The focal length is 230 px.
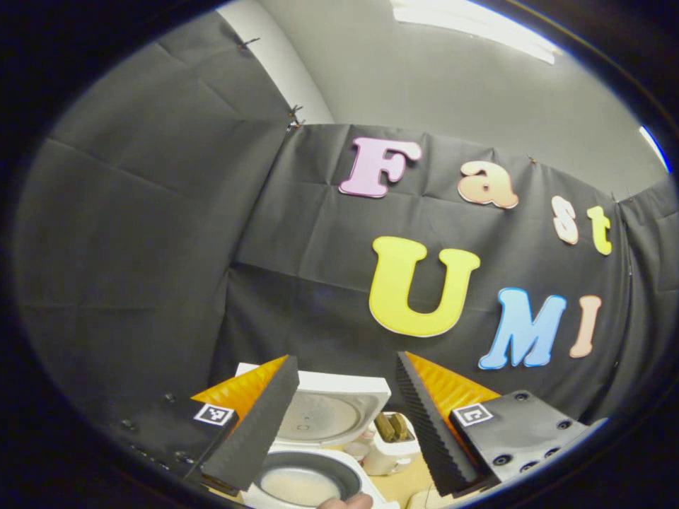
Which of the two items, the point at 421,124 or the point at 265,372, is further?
the point at 421,124

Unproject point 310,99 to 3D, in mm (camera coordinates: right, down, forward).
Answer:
(-357, -2042, 2017)

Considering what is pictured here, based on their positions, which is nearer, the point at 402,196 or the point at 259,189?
the point at 402,196

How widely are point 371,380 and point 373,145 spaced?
1.022m

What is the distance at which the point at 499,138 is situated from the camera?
73.39 inches

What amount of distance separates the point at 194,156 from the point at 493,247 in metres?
1.097

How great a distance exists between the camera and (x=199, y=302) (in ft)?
2.297

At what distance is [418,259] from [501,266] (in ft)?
1.020

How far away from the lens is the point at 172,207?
1.831ft

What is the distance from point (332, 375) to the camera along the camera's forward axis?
0.312m

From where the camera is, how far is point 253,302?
78.2 centimetres

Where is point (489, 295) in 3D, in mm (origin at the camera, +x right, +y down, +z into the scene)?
(499, 156, 624)

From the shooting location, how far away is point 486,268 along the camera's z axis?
2.150 ft

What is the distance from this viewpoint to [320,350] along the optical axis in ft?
2.255

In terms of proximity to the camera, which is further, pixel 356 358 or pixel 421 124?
pixel 421 124

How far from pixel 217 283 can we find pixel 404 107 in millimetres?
2768

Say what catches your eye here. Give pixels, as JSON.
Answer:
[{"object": "rice cooker", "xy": [308, 488]}, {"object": "white toaster", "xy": [394, 442]}]

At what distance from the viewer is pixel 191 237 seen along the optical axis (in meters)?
0.651
